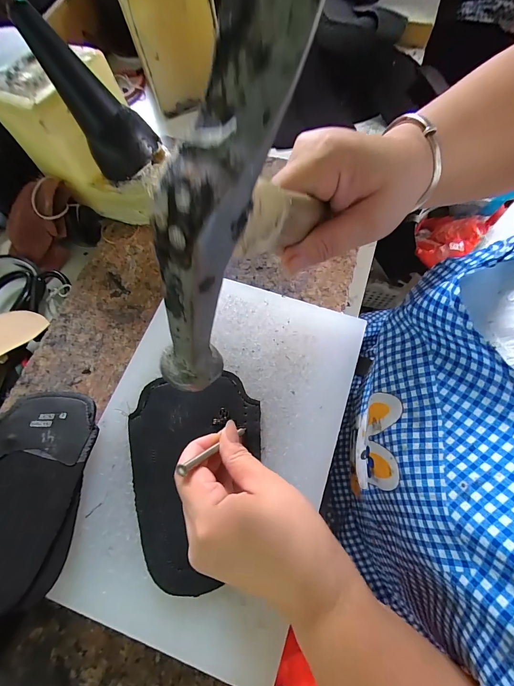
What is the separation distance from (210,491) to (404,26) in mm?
756

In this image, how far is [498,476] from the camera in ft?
0.470

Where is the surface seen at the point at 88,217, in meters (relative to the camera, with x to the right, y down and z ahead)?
(-0.216, -0.156, 0.412)

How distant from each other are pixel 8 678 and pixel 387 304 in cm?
77.2

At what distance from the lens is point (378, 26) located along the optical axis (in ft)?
1.722

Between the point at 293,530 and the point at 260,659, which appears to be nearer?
the point at 293,530

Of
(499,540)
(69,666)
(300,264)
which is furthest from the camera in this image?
(69,666)

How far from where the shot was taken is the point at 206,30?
1.605 feet

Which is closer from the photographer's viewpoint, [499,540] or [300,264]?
[499,540]

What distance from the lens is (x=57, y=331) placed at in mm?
334

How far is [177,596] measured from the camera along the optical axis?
0.202 metres

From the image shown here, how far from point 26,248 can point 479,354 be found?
491 mm

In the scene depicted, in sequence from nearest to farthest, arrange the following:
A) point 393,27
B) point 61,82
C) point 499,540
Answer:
point 499,540 < point 61,82 < point 393,27

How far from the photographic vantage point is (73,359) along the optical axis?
319mm

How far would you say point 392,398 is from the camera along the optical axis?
20.7cm

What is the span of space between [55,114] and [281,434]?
0.373 metres

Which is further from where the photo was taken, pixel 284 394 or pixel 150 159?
pixel 150 159

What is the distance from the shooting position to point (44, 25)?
0.924 feet

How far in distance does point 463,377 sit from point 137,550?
24.3 centimetres

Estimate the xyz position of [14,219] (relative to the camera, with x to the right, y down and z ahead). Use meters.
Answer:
(-0.307, -0.152, 0.406)

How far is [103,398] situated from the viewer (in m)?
0.302

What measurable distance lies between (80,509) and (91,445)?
48 millimetres

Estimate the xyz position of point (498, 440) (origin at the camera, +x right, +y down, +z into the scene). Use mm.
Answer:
(115, 48, 152)
